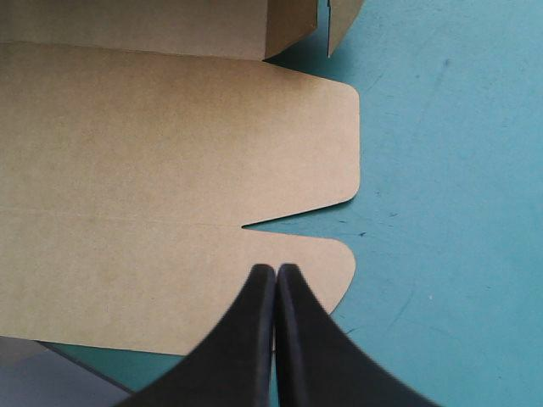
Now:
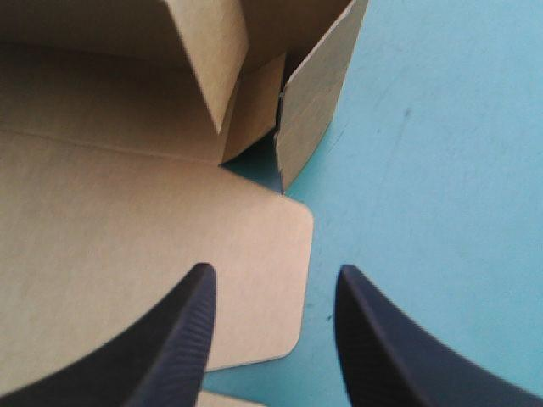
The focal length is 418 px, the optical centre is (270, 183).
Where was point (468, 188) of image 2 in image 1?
[508, 132]
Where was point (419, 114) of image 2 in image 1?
[459, 64]
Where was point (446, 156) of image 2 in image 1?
[485, 103]
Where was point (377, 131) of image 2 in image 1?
[417, 77]
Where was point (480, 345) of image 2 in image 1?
[518, 277]
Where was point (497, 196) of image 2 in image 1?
[537, 141]
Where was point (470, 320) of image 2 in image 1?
[508, 252]
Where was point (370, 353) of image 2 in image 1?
on the gripper
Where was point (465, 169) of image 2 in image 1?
[504, 115]
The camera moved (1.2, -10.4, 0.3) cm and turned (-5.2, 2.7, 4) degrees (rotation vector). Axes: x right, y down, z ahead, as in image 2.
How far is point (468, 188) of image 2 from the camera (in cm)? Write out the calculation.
Same point in image 1: (508, 132)
Lens distortion: small
Corrected for the turn = (508, 132) rotated by (5.2, -2.7, -4) degrees = (481, 79)
Shift in y = 79 - 188 = -109 px
Pixels from centre = 79 - 183 = -104 px
Depth = (focal length * move down - pixels from centre * move ahead) / shift = (418 * (-10.4) - (-104) * 0.3) / (-109) = (-4347.2 - (-31.2)) / (-109) = -4316 / (-109) = 39.6 cm
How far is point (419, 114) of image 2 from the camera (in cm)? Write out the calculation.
Same point in image 1: (459, 64)
Lens distortion: small
Corrected for the turn = (459, 64) rotated by (5.2, -2.7, -4) degrees = (431, 12)
Shift in y = 12 - 114 = -102 px
Pixels from centre = 12 - 183 = -171 px
Depth = (focal length * move down - pixels from centre * move ahead) / shift = (418 * (-10.4) - (-171) * 0.3) / (-102) = (-4347.2 - (-51.3)) / (-102) = -4295.9 / (-102) = 42.1 cm
